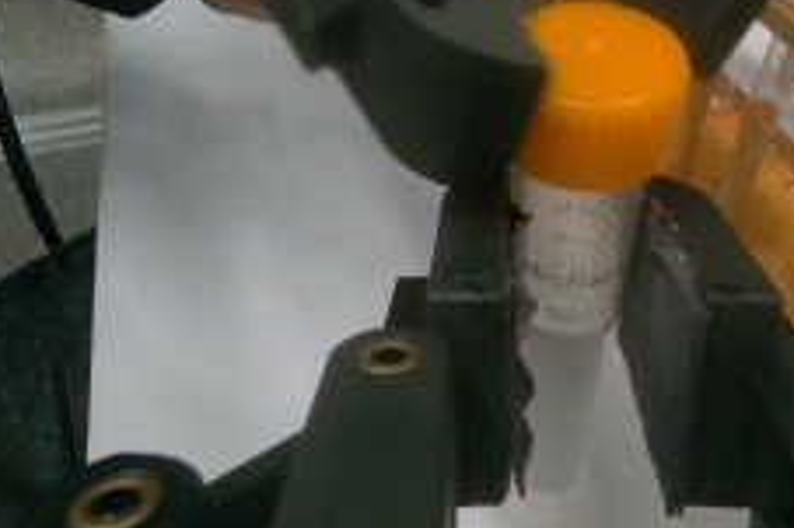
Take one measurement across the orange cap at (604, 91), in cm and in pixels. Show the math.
Real span ≈ 1.7 cm
Endpoints: (595, 191), (613, 3)
Apparent span = √((613 - 595)² + (191 - 3)²) = 189 px
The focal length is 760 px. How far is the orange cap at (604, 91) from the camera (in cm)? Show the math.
Depth = focal length · real span / apparent span = 760 · 1.7 / 189 = 6.8 cm
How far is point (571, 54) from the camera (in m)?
0.066
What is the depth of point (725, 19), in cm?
8.7
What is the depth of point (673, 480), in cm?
8.1
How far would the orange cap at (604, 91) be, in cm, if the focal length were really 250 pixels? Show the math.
Depth = focal length · real span / apparent span = 250 · 1.7 / 189 = 2.2 cm
